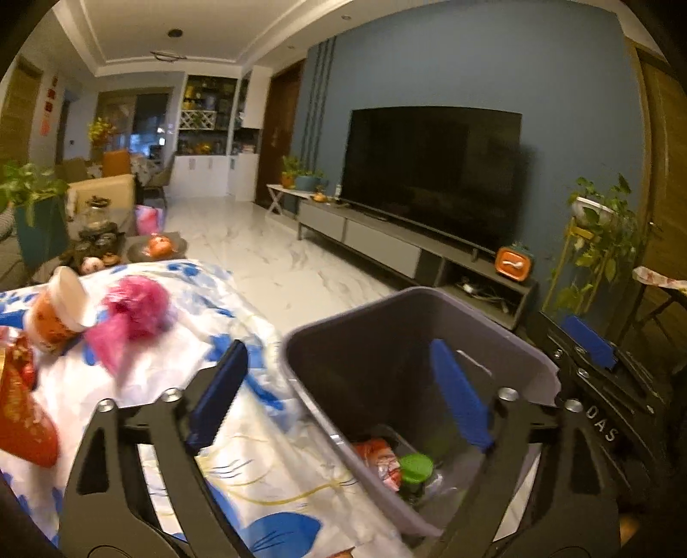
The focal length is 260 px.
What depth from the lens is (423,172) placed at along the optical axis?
5.180ft

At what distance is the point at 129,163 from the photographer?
2.015 m

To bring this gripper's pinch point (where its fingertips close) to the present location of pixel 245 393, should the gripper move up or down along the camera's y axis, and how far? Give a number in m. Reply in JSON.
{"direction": "down", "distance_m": 0.053}

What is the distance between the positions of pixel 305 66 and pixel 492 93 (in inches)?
103.80

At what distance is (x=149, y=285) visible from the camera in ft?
0.615

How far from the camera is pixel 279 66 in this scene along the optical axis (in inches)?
126.97

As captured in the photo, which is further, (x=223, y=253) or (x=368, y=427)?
(x=223, y=253)

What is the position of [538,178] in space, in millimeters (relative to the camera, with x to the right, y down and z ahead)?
(1130, -546, 1111)

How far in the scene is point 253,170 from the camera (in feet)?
13.449

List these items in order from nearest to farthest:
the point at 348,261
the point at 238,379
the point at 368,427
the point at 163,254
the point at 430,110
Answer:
the point at 238,379 → the point at 368,427 → the point at 163,254 → the point at 430,110 → the point at 348,261

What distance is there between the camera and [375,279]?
6.094ft

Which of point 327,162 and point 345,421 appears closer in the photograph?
point 345,421

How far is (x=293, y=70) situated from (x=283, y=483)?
425.2 cm

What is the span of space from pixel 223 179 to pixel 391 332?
491.8 centimetres

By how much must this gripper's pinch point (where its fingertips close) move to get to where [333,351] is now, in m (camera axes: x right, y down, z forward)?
(-0.007, 0.046, 0.133)

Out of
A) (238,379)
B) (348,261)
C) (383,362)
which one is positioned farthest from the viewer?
(348,261)

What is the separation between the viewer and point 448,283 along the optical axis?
4.603 ft

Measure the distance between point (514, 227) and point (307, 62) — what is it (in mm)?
3221

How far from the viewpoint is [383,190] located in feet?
6.161

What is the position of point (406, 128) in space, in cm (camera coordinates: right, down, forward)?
(46.1, -102.5, 160.2)

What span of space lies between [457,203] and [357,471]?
1579mm

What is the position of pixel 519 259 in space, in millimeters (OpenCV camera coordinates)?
(833, -68, 1018)

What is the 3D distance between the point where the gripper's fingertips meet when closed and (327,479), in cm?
11.2

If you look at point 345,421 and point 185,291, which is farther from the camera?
point 345,421

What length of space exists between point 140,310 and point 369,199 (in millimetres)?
1977

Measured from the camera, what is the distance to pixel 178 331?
210mm

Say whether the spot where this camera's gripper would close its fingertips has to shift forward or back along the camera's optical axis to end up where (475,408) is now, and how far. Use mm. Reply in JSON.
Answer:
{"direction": "back", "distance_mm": 60}
